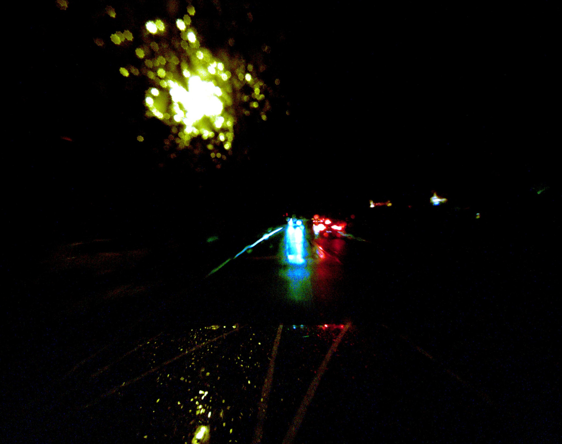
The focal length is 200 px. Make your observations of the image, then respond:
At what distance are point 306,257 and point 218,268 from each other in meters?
3.88

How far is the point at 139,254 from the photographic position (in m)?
7.14

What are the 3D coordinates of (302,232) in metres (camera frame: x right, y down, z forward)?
(2.31, 1.00, 22.69)

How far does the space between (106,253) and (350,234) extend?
17199mm

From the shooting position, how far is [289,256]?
30.4 feet

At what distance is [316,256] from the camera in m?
8.75

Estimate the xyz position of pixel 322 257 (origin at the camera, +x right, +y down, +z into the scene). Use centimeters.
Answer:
(175, 145, 859)

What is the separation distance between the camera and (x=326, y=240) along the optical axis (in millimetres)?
14541

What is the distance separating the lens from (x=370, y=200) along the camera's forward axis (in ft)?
145

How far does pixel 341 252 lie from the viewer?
9.74m

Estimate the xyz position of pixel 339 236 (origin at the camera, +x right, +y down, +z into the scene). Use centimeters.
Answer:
(475, 105, 1642)

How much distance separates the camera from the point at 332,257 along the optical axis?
28.0 ft

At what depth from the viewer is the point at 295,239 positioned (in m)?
15.5

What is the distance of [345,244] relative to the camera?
41.5 feet
